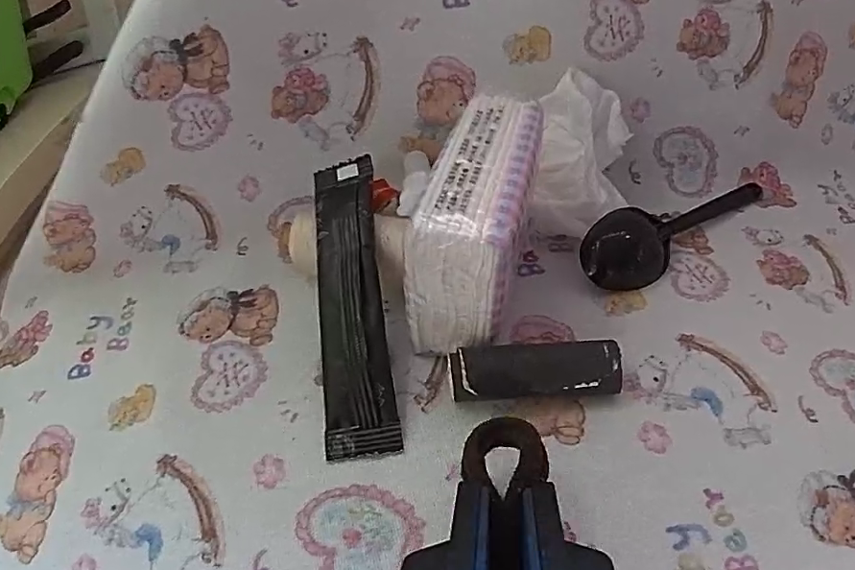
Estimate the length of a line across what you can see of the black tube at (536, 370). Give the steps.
Real size ≈ 4.9 cm
Edges: (450, 375), (622, 367)
Apparent size = √((622 − 450)² + (375 − 367)²) = 172 px
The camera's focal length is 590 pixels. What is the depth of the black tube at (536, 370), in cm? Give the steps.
Depth = focal length × real size ÷ apparent size = 590 × 4.9 ÷ 172 = 16.8 cm
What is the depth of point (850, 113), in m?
0.25
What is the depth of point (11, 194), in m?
0.23
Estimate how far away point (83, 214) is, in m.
0.19
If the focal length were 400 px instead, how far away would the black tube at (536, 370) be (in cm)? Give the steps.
Depth = focal length × real size ÷ apparent size = 400 × 4.9 ÷ 172 = 11.4 cm
